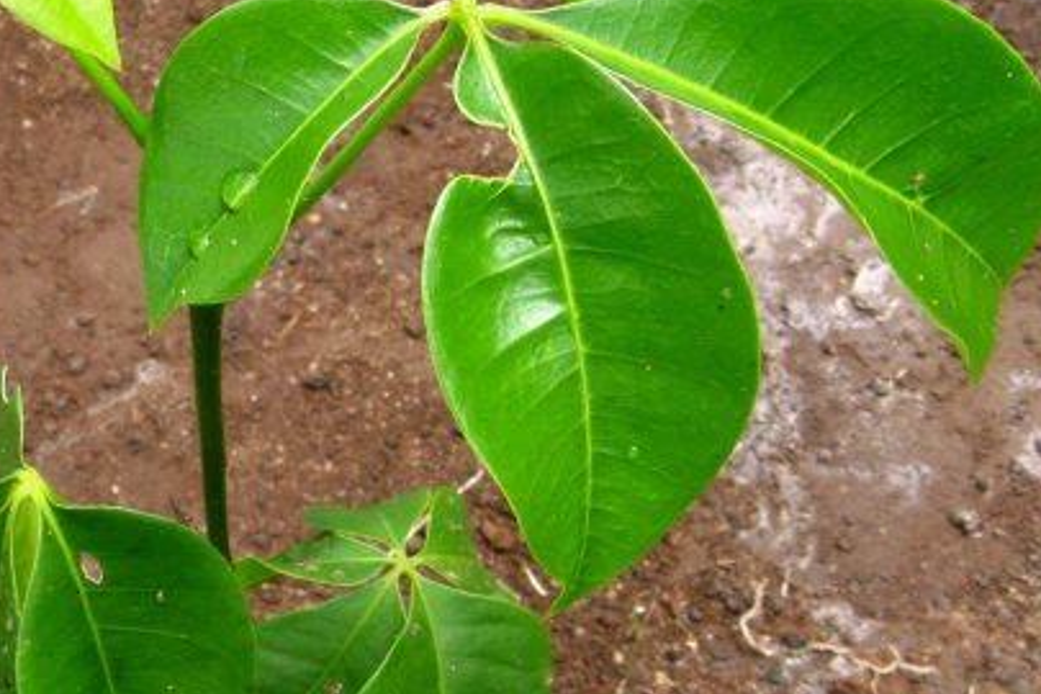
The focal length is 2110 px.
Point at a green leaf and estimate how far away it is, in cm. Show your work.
Position in the image: (589, 320)
Edge pixels: (553, 47), (620, 571)
Size in pixels = √((620 − 553)² + (571 − 47)²) = 528 px
Actual size ≈ 10.5 cm
Depth = focal length × actual size ÷ size in pixels = 2110 × 10.5 ÷ 528 = 42.0 cm
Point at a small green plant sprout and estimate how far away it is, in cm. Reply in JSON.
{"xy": [512, 314], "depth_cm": 42.4}
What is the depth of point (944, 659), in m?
0.71
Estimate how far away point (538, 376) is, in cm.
42.2
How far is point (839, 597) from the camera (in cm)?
72.5
